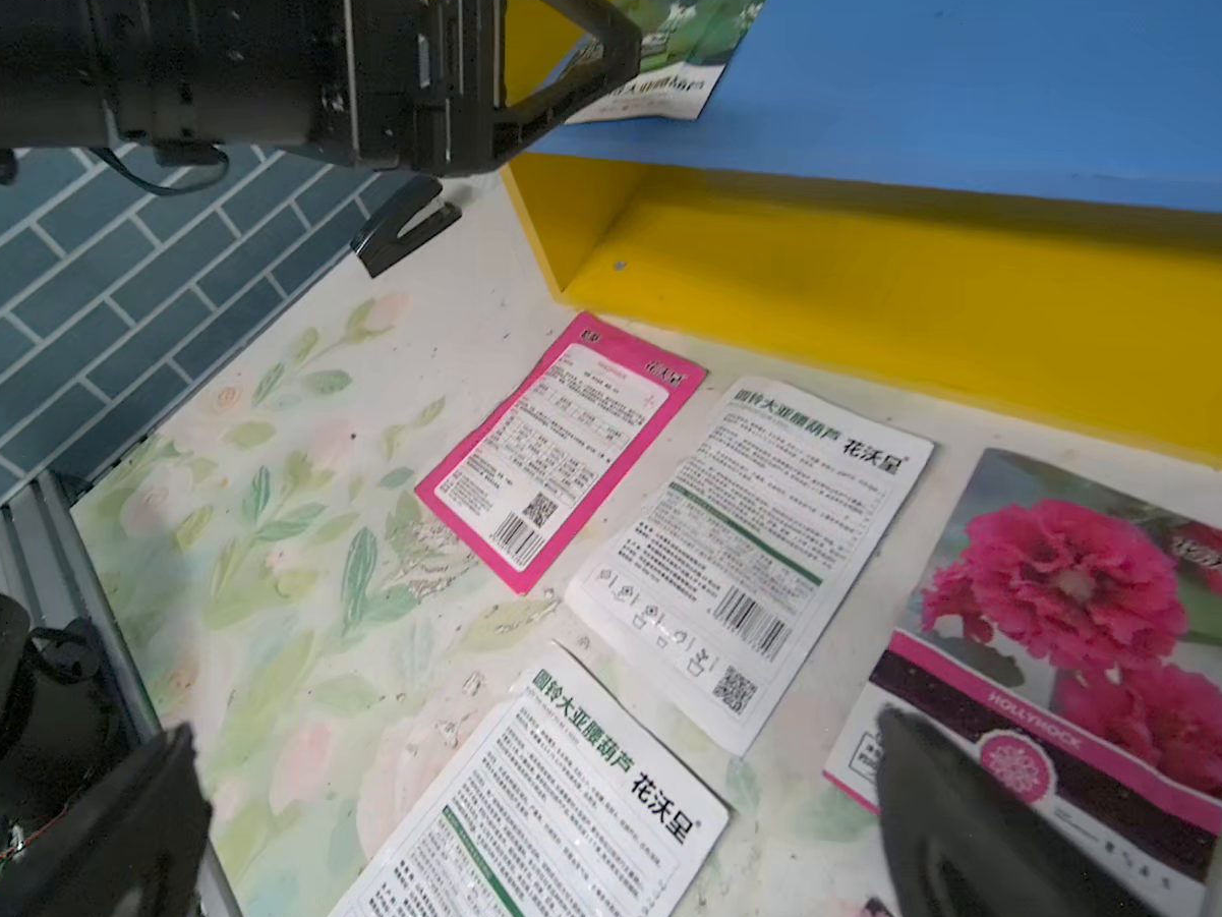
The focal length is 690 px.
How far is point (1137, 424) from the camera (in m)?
0.322
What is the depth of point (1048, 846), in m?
0.066
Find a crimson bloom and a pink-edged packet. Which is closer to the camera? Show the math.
Crimson bloom: at (1165, 713), depth ≈ 26.0 cm
Pink-edged packet: at (527, 476), depth ≈ 43.4 cm
Comparison: 26.0 < 43.4
Answer: crimson bloom
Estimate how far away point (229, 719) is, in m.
0.406
